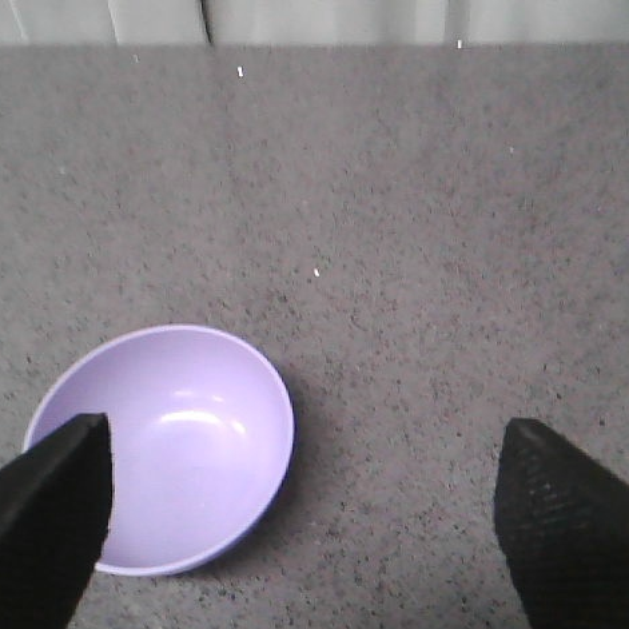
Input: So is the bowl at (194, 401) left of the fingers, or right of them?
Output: left
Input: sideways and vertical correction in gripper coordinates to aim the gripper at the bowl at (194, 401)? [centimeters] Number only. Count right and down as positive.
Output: [-6.5, 12.3]
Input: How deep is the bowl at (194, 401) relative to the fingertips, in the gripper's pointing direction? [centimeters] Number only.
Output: 23.7
